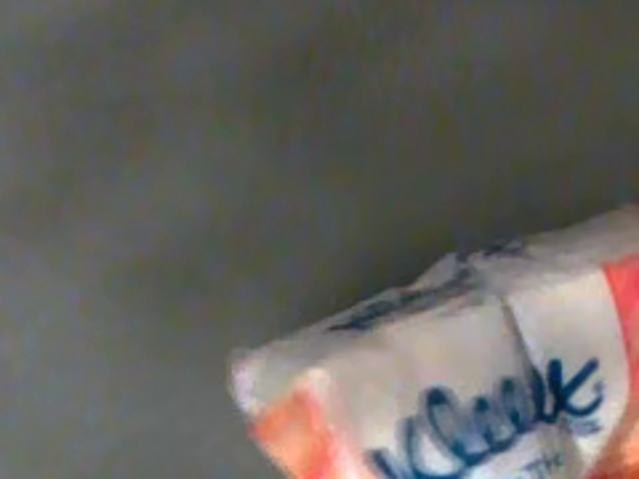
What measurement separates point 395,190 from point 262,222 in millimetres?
16

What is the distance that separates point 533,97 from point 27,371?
0.067m

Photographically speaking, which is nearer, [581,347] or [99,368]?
[581,347]

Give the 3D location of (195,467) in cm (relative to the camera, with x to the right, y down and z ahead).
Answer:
(-1.4, 2.7, 10.7)

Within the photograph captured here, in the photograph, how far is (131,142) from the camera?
0.342 feet

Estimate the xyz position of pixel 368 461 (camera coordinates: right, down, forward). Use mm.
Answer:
(5, 21, 80)

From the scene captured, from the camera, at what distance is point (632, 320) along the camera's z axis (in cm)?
8.7

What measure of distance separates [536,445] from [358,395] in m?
0.019

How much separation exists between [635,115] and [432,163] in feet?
0.082

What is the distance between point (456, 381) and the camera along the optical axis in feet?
0.268

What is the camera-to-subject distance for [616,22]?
9.8cm

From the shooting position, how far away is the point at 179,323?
10.5cm

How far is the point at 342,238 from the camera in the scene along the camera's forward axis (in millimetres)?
103

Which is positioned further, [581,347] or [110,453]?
[110,453]

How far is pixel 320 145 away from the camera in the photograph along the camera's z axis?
0.103m

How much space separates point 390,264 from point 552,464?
3.2 centimetres

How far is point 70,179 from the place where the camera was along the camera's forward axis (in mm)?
105

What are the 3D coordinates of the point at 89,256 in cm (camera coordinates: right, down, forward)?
(-2.6, 0.2, 10.5)

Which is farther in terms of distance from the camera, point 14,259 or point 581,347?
point 14,259

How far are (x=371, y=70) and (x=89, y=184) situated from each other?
0.035 m

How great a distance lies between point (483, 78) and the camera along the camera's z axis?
0.100 meters
